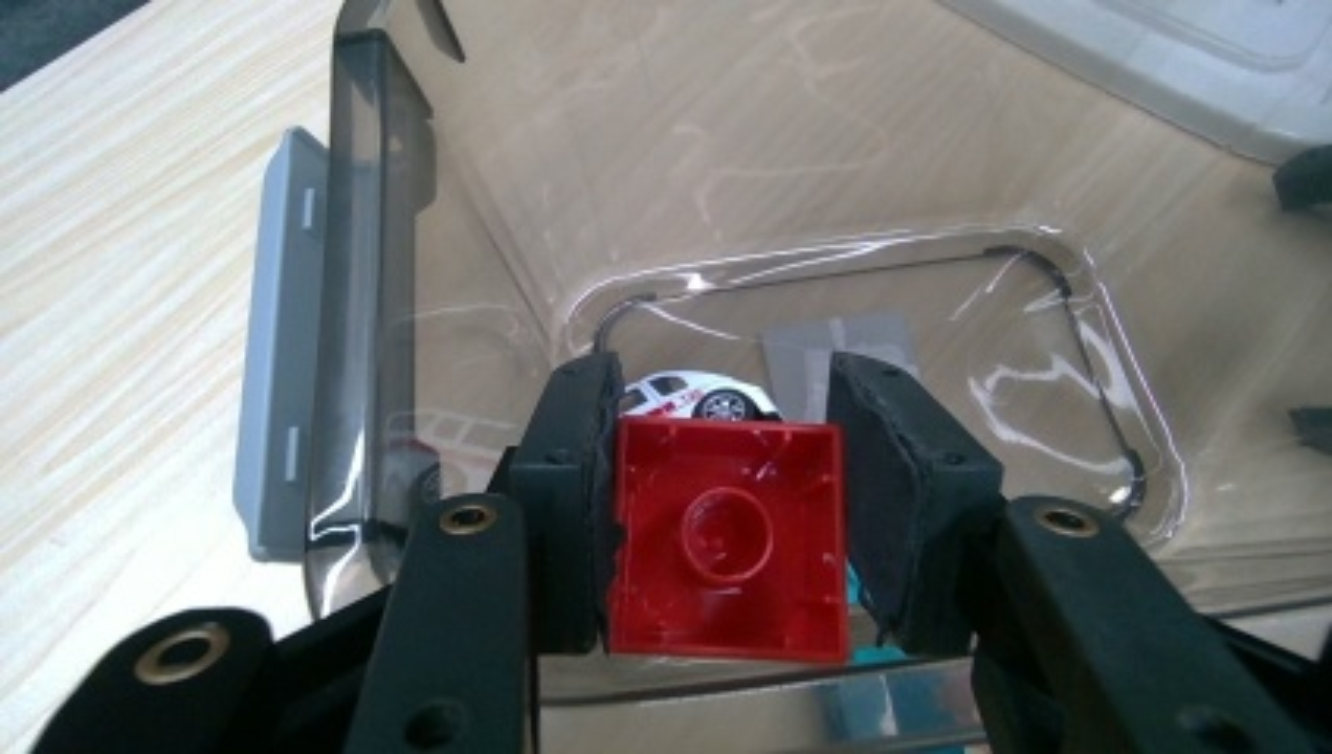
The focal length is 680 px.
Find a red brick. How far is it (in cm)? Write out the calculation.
Location: (724, 545)
Edges: (725, 654), (736, 422)
Span in pixels = √((736 − 725)² + (654 − 422)²) = 232 px
Physical span ≈ 3.1 cm
Depth = focal length × physical span ÷ span in pixels = 680 × 3.1 ÷ 232 = 9.1 cm
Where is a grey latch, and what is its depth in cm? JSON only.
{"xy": [284, 344], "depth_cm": 12.5}
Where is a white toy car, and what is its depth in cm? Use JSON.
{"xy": [702, 394], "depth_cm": 18.8}
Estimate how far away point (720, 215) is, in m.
0.26
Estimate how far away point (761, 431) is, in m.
0.10
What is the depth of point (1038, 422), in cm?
23.0
